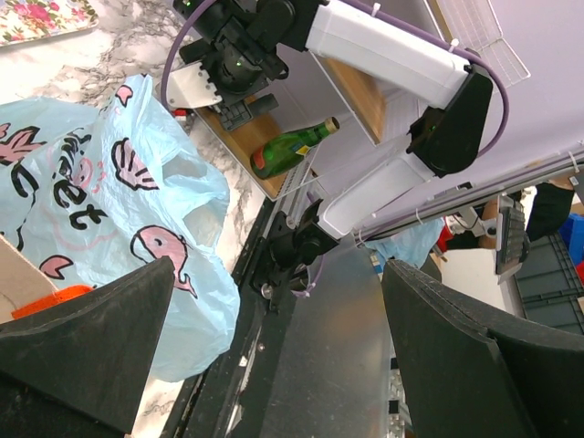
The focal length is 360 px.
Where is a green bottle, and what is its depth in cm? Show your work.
Pixel: (283, 152)
Edges: (253, 172), (336, 119)
Apparent size = √((336 − 253)² + (172 − 119)²) = 98 px
Real size ≈ 19.3 cm
Depth = focal length × real size / apparent size = 360 × 19.3 / 98 = 70.9 cm
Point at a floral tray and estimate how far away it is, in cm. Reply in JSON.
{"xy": [27, 20], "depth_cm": 45.3}
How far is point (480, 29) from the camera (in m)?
0.63
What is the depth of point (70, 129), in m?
0.35
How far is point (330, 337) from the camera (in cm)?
75.2
